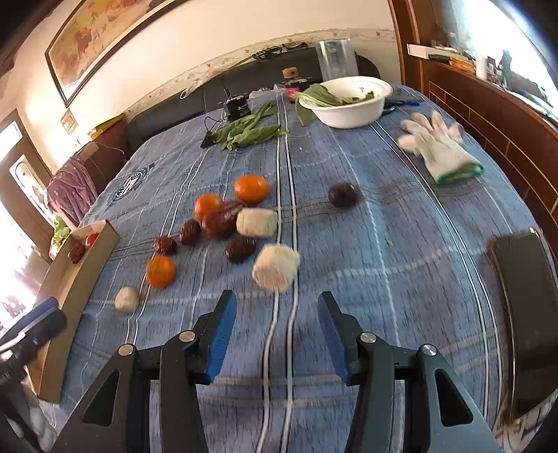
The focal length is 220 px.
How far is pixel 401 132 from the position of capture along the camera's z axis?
0.804 feet

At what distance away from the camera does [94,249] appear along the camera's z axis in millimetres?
226

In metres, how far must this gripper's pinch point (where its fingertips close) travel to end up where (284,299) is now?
0.024

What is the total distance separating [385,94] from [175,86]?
5.490 ft

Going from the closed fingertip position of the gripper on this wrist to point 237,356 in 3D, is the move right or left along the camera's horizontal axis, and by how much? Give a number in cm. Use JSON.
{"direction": "left", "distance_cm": 2.8}

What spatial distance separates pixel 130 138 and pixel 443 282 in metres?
1.983

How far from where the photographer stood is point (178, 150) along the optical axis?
1.441 ft

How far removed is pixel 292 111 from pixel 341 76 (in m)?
0.133

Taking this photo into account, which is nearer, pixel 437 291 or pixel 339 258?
pixel 437 291

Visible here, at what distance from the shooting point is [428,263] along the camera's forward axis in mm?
129

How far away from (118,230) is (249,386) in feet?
1.086

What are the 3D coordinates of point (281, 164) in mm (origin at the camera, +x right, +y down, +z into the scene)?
(7, -96, 260)

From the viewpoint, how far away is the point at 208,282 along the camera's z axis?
0.180 metres

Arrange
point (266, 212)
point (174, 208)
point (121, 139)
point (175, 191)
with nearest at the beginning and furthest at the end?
point (266, 212) < point (174, 208) < point (175, 191) < point (121, 139)

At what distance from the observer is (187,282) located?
186 millimetres

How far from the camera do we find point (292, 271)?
14.6 centimetres

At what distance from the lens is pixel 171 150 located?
1.517ft

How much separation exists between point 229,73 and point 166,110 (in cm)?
52.0

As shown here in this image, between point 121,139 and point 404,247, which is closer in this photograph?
point 404,247

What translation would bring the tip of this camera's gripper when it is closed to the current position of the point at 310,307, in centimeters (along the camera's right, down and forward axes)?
(2.3, 1.0, 1.3)

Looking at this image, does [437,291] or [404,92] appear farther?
[404,92]

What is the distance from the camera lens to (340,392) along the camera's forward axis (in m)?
0.100

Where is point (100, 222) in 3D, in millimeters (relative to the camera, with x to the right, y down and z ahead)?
(-288, -30, 264)

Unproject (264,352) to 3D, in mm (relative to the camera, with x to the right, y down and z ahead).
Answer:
(-7, 75, 129)

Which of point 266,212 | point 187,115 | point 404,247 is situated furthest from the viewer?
point 187,115

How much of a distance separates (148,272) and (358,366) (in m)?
0.191

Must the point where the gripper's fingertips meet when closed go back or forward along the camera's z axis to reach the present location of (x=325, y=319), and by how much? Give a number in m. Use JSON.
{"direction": "back", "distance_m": 0.030}
